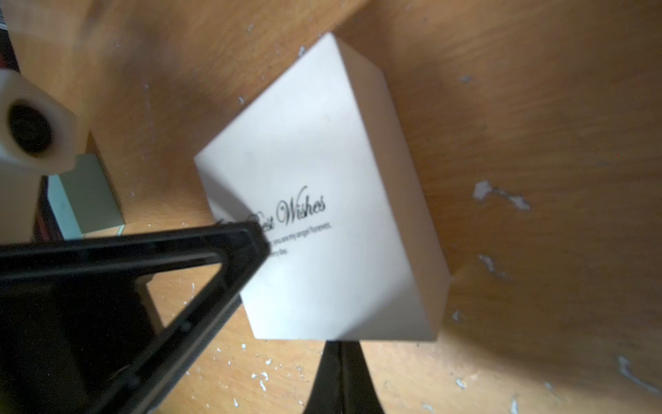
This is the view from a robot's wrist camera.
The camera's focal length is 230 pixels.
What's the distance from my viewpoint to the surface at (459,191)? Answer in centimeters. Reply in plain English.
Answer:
The camera sees the surface at (459,191) at a depth of 8.0 cm.
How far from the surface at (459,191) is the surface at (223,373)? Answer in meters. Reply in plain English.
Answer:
Between the surface at (223,373) and the surface at (459,191), the distance is 0.238 m.
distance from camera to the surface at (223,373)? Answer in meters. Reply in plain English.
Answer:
The range from the camera to the surface at (223,373) is 0.206 m.
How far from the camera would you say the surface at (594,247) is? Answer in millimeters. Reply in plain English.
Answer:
Looking through the camera, the surface at (594,247) is about 65 mm away.
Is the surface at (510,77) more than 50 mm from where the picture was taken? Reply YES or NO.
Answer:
YES
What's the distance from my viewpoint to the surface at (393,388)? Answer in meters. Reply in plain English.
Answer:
From the viewpoint of this photo, the surface at (393,388) is 0.111 m away.
